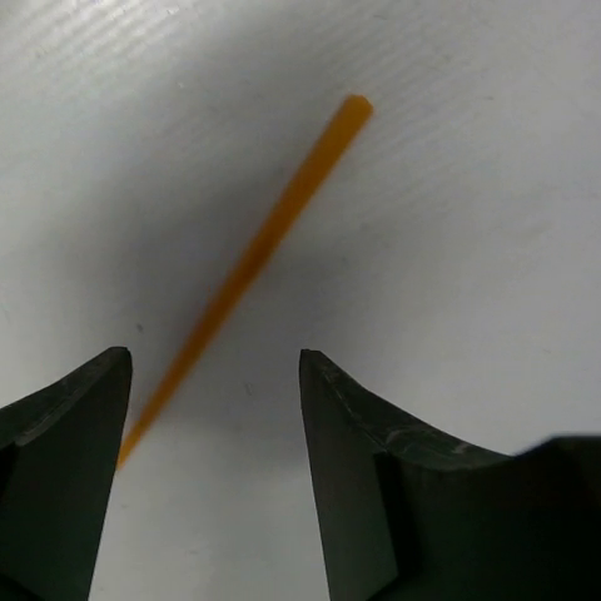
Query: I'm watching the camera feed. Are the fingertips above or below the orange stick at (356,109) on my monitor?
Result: Below
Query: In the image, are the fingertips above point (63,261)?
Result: No
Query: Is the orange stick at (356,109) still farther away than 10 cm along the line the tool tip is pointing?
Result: No
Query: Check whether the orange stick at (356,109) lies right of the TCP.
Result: Yes
